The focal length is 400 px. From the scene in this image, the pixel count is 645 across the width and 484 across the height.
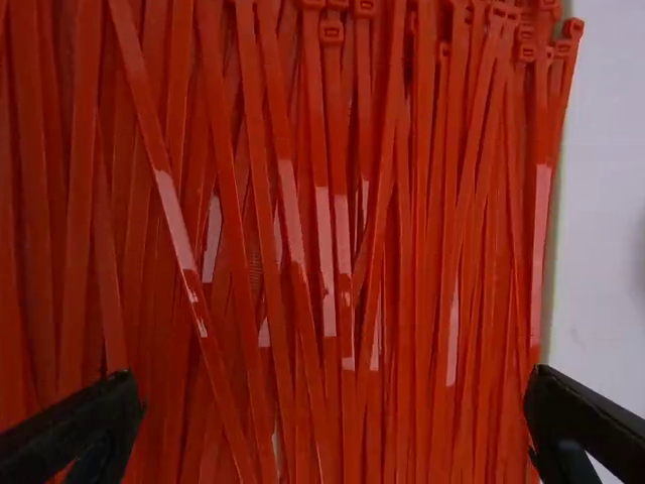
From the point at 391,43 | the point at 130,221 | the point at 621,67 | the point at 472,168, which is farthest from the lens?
the point at 621,67

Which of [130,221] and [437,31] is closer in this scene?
[130,221]

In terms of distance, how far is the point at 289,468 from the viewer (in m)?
0.152

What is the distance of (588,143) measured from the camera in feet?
0.749

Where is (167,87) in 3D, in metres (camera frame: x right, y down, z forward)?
(-0.052, -0.050, 0.124)

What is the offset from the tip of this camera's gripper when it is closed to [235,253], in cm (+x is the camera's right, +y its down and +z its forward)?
(-3.4, -3.2, 4.2)

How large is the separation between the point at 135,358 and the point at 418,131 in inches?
5.29

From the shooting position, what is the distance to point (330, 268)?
0.498 ft

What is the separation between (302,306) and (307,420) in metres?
0.046

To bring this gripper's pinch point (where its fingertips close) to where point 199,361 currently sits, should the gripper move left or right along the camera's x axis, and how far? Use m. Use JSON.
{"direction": "left", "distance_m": 0.046}

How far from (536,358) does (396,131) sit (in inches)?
5.52

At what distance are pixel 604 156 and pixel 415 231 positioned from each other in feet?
0.509

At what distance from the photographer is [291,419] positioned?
150 mm

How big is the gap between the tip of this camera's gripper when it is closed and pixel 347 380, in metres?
0.065

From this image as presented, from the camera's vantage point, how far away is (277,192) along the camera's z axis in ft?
0.472

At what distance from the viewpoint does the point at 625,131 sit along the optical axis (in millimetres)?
243

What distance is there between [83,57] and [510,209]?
18.1 cm

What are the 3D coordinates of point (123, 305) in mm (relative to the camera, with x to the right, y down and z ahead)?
(-66, 19, 123)

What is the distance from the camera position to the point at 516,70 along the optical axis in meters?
0.187

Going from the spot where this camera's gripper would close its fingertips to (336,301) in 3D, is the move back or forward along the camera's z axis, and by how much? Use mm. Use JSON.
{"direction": "forward", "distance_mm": 61}

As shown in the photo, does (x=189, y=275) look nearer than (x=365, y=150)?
Yes

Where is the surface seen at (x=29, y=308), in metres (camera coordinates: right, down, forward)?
(-0.088, 0.018, 0.113)

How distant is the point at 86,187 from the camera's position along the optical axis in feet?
0.381

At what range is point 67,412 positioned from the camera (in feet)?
0.230

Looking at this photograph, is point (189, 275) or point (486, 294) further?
point (486, 294)

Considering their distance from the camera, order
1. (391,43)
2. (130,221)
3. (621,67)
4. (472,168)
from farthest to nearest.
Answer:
(621,67), (472,168), (391,43), (130,221)

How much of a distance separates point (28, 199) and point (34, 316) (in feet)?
0.111
